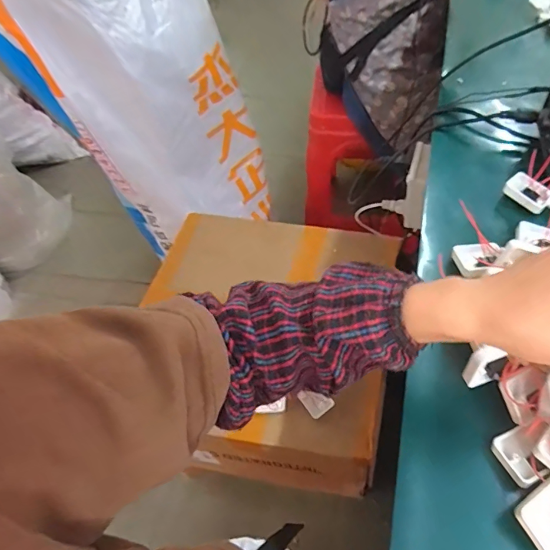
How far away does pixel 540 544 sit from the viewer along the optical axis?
0.229 meters

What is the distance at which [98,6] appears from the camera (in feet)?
2.441

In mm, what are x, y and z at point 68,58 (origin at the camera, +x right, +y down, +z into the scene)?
(-312, -339, 815)

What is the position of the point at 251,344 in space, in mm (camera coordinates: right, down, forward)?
(-13, 53, 314)

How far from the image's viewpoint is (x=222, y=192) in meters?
1.088

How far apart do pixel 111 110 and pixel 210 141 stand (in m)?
0.196

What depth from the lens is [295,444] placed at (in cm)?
61.0

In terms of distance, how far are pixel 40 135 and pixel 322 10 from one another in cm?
130.7

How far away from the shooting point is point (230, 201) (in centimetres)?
111.5

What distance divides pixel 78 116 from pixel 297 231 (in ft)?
1.399

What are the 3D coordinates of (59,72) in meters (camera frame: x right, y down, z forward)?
(-0.335, -0.324, 0.838)

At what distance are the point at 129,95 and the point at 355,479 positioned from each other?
78.9 cm

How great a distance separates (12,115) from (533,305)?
6.564ft

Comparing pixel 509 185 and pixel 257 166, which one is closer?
pixel 509 185

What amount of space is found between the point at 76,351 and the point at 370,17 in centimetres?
89.2

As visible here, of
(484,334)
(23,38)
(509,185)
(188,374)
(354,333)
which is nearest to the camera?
(484,334)

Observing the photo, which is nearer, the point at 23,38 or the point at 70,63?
the point at 23,38

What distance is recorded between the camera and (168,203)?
102.5 cm

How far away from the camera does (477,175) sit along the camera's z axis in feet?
1.555

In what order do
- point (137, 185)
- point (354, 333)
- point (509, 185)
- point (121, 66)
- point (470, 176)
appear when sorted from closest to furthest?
point (354, 333) < point (509, 185) < point (470, 176) < point (121, 66) < point (137, 185)

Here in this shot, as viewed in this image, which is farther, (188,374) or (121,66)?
(121,66)

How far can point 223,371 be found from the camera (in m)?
0.313

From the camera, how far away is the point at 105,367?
0.291 meters
